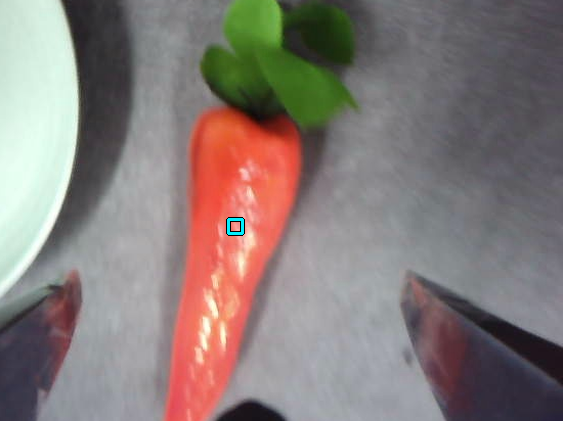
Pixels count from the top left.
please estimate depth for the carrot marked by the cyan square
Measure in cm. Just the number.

16.3

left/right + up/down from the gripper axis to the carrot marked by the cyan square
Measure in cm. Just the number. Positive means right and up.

(-0.3, 0.3)

